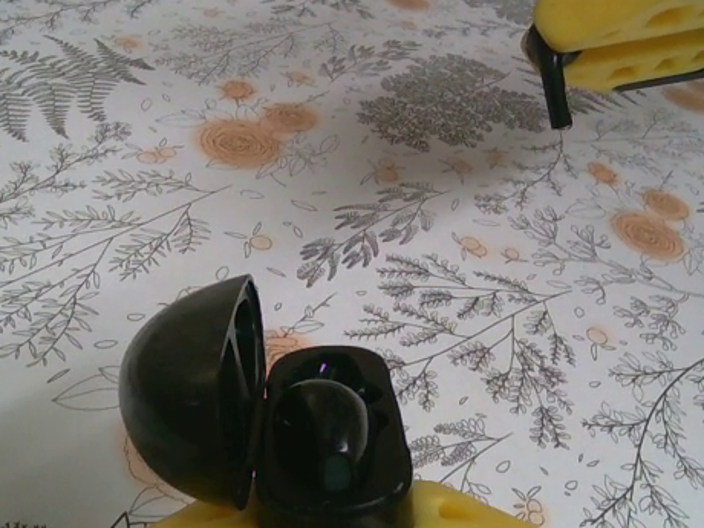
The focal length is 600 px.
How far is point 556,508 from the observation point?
0.626 feet

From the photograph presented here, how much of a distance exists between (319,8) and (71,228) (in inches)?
12.03

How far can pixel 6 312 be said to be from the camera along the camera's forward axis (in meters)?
0.202

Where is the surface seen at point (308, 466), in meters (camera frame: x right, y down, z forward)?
(-0.005, 0.024, 0.069)

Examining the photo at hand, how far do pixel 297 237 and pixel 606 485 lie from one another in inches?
6.06

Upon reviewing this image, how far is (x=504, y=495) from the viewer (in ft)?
0.625

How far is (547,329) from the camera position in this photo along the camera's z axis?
0.830 ft

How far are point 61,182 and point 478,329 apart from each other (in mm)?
190

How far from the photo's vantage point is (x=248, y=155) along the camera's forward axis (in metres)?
0.303

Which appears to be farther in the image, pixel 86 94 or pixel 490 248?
pixel 86 94

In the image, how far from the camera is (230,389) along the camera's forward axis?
7.2cm

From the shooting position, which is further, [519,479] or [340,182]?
[340,182]

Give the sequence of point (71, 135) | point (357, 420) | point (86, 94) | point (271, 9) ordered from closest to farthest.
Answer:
1. point (357, 420)
2. point (71, 135)
3. point (86, 94)
4. point (271, 9)

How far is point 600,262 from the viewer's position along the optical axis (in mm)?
296

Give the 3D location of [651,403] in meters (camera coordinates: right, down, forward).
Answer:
(0.117, 0.055, 0.234)

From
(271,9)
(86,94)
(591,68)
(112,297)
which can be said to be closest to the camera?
(591,68)

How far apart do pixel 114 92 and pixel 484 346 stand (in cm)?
23.6

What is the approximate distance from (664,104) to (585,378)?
0.316 meters

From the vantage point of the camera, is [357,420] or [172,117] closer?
[357,420]

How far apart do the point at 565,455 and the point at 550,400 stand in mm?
23

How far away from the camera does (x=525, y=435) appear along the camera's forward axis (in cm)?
21.0

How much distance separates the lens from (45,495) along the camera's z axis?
160 mm

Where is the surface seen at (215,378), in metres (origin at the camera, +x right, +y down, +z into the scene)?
(-0.016, 0.013, 0.067)
